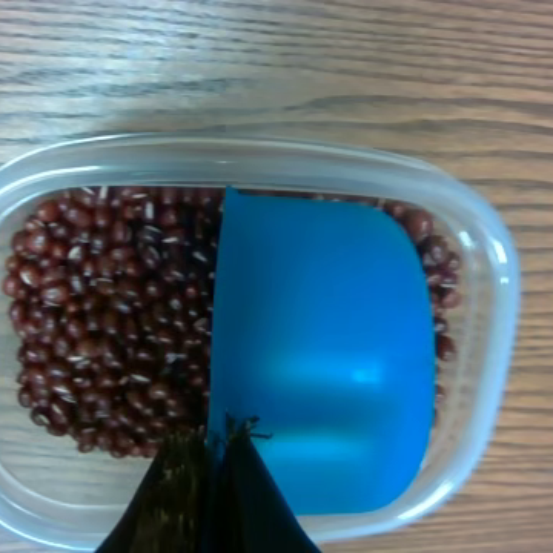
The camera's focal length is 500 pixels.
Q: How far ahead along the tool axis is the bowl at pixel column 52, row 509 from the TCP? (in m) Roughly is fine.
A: 0.03m
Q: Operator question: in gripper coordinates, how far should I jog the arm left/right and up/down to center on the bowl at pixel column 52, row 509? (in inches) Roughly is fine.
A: 2in left and 2in down
